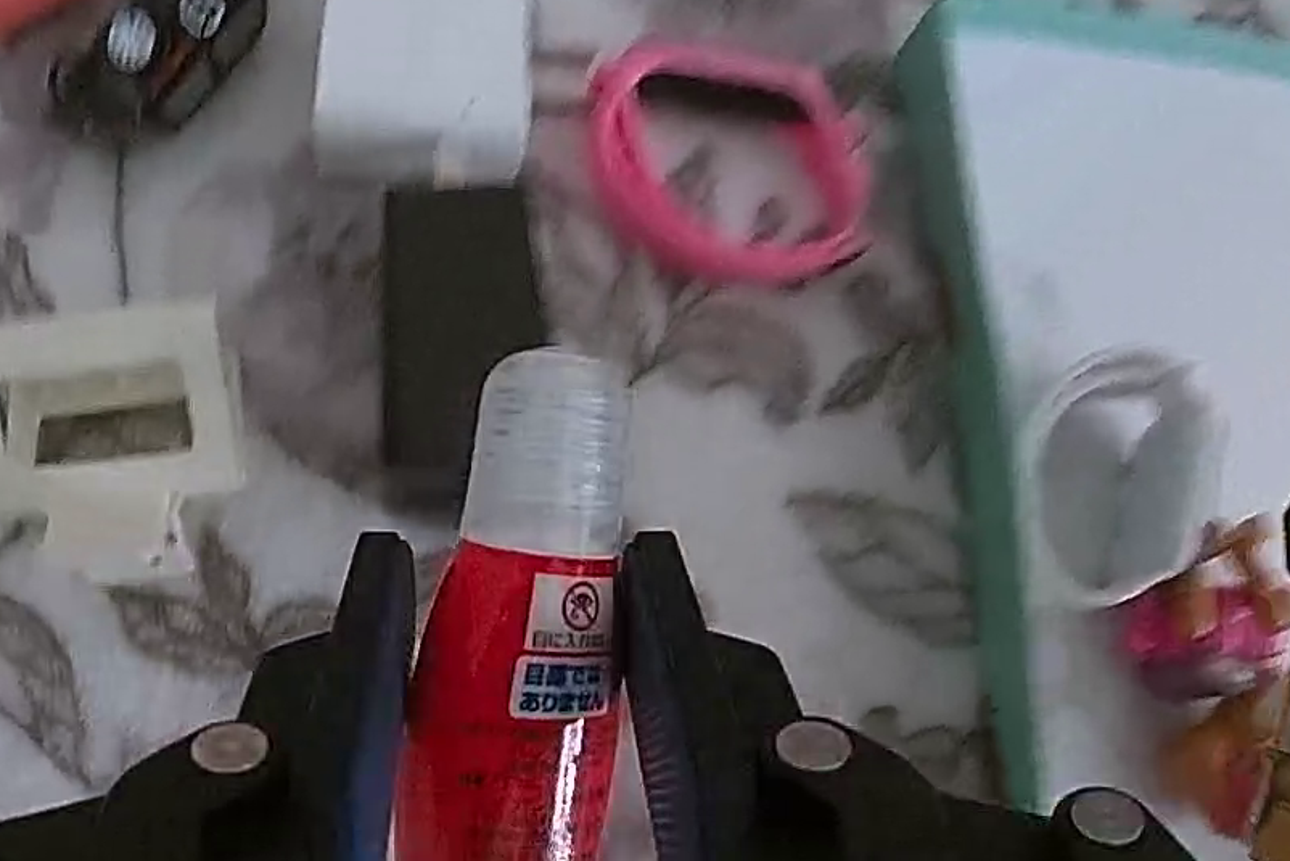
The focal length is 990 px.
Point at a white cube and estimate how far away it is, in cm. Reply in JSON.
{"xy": [422, 98], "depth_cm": 18.6}
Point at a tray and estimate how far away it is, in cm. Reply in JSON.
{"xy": [954, 234], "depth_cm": 19.3}
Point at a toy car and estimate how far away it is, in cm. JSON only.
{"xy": [168, 24], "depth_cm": 18.1}
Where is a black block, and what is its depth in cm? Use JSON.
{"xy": [452, 330], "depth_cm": 15.9}
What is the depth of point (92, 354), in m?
0.16
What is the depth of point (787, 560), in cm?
18.8
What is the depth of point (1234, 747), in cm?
15.4
